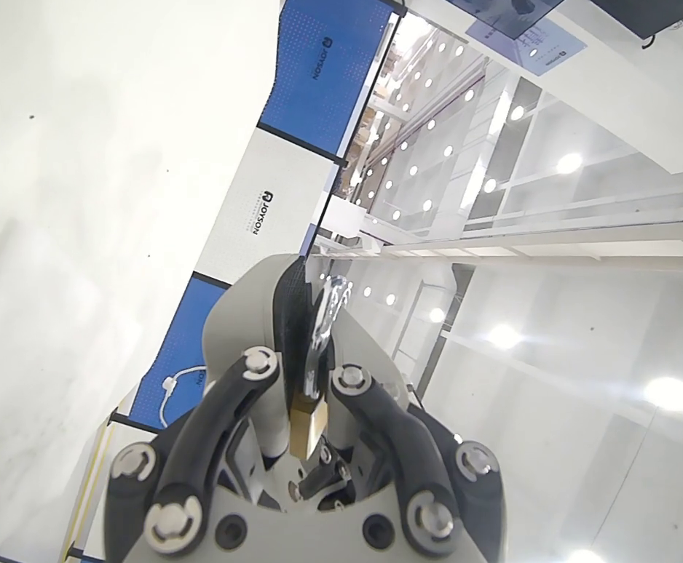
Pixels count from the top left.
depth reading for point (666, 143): 11.4ft
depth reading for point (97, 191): 0.6ft
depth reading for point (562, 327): 23.6ft
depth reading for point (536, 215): 26.6ft
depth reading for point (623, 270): 21.4ft
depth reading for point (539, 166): 27.5ft
